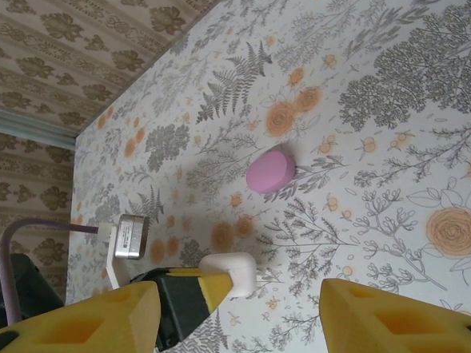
In camera coordinates, the case at [232, 274] has a depth of 0.316 meters.
As for pixel [347, 106] and pixel [161, 194], the farther away is pixel [161, 194].
The depth of pixel [39, 311] is 0.265 meters.
Measured from the camera, pixel [296, 229] is 0.346 meters away.
In camera coordinates, pixel [338, 86] has a depth of 0.347 meters.
Pixel [274, 319] sits 0.342 meters from the camera.
Pixel [345, 52] sits 0.349 meters from the camera.
